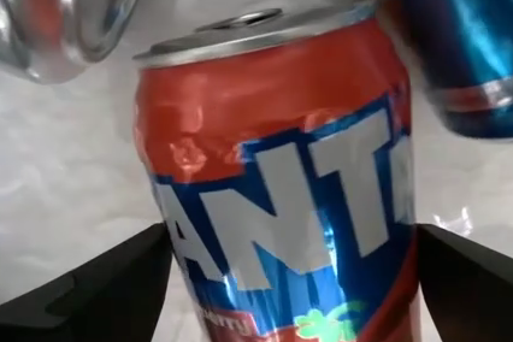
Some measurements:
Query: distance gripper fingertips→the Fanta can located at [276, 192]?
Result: Approximately 4.4 cm.
